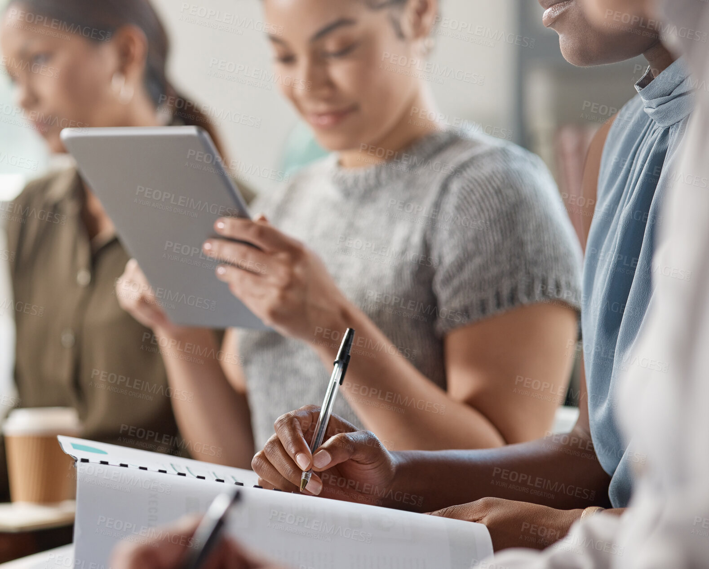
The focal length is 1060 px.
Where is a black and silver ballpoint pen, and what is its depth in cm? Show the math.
Location: (330, 399)
Opposite edges: (300, 491), (350, 328)
Size in pixels = sqrt((350 - 300)^2 + (491 - 328)^2) = 170 px
Real size: about 14.4 cm
Distance from the camera = focal length * real size / size in pixels = 1060 * 14.4 / 170 = 89.8 cm
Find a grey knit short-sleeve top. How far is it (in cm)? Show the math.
Location: (418, 256)
Opposite edges: (239, 352), (551, 179)
Size in pixels = sqrt((551 - 239)^2 + (352 - 179)^2) = 357 px
Real size: about 41.1 cm
Distance from the camera = focal length * real size / size in pixels = 1060 * 41.1 / 357 = 122.0 cm
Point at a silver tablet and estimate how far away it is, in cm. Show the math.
Location: (166, 213)
Opposite edges: (119, 127), (230, 326)
Size in pixels = sqrt((230 - 119)^2 + (326 - 127)^2) = 228 px
Real size: about 24.3 cm
Distance from the camera = focal length * real size / size in pixels = 1060 * 24.3 / 228 = 113.0 cm
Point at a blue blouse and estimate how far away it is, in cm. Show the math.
Location: (627, 255)
Opposite edges: (613, 503), (649, 71)
Size in pixels = sqrt((649 - 613)^2 + (503 - 71)^2) = 433 px
Real size: about 35.6 cm
Distance from the camera = focal length * real size / size in pixels = 1060 * 35.6 / 433 = 87.2 cm
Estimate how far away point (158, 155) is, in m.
1.07
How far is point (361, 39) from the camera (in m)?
1.24
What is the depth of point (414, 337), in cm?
121.2
